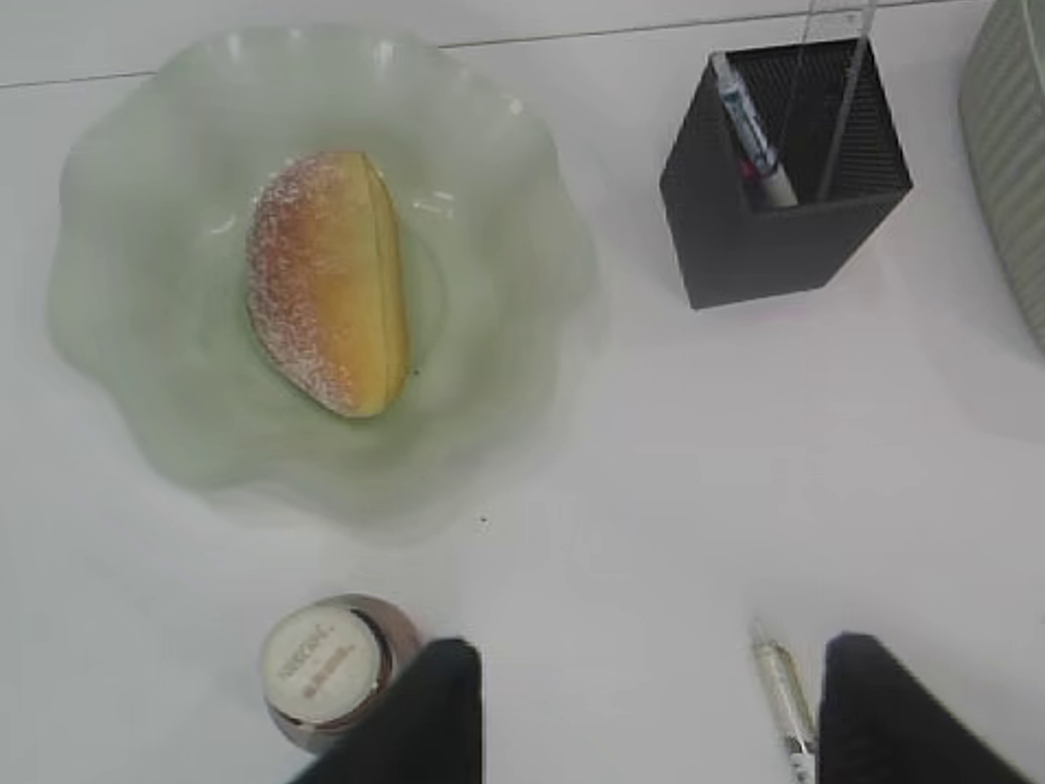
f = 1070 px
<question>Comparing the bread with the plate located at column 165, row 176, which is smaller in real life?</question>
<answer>bread</answer>
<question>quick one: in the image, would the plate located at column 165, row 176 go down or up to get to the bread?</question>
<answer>down</answer>
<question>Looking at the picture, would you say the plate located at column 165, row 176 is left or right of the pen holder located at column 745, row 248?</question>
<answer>left</answer>
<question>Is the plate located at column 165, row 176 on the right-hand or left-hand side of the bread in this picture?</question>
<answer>left</answer>
